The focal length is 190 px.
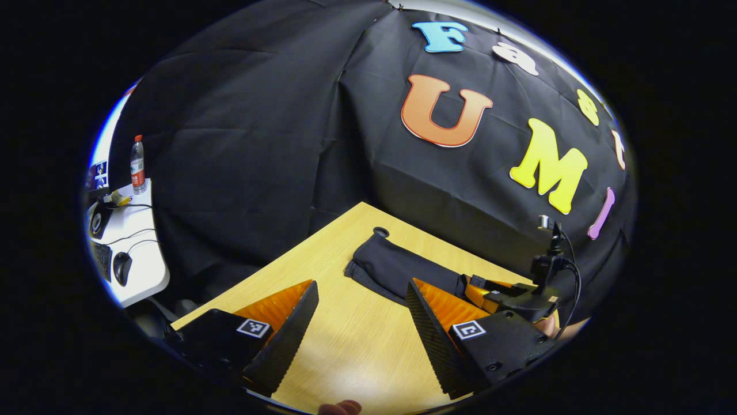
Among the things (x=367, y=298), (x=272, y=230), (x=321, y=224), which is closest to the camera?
(x=367, y=298)

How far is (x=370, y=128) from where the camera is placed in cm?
62.0

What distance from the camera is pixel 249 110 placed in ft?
1.385

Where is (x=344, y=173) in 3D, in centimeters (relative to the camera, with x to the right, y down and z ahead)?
(-9.6, -17.7, 74.6)

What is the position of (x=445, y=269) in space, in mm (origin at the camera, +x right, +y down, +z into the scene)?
(218, 185, 463)

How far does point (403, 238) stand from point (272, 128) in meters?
0.620

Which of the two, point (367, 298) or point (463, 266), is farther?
point (463, 266)

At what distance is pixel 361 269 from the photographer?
38.0cm

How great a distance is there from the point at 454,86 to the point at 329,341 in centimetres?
86.8

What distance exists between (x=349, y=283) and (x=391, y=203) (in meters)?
0.422

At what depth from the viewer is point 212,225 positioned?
1.699ft

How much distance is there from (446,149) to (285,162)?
58.2 cm

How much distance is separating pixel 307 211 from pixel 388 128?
0.522m

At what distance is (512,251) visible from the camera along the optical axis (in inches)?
21.47

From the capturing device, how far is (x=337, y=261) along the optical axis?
38.8cm

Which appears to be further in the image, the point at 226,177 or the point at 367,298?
the point at 226,177

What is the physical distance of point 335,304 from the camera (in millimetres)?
284

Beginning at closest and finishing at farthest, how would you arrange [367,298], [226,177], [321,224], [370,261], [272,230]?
[367,298]
[370,261]
[226,177]
[272,230]
[321,224]

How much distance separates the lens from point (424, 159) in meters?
0.589

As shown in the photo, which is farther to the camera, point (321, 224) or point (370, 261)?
point (321, 224)

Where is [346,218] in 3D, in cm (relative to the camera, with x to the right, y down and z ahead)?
(-6.6, 2.6, 57.4)

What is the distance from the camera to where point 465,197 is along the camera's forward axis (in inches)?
22.40

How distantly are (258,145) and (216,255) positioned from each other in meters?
0.542
